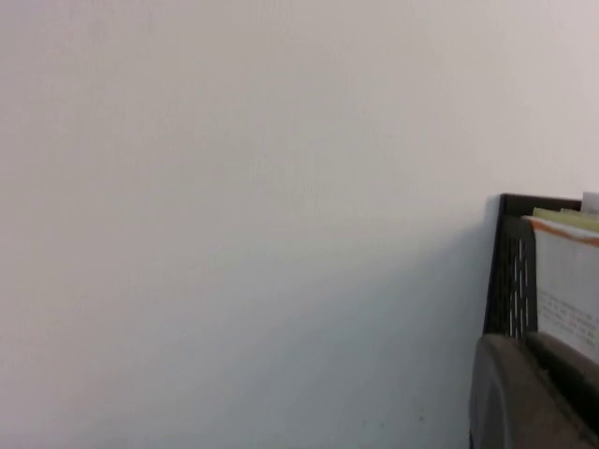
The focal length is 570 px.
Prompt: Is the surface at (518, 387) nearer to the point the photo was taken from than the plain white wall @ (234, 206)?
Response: Yep

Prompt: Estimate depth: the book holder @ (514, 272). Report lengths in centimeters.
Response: 51.8 centimeters

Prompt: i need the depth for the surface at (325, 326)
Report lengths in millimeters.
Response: 594 millimeters

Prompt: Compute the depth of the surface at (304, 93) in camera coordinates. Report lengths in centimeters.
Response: 55.2 centimeters

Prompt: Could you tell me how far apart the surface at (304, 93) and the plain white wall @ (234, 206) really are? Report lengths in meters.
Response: 0.130 meters

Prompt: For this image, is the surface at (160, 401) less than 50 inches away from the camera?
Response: Yep

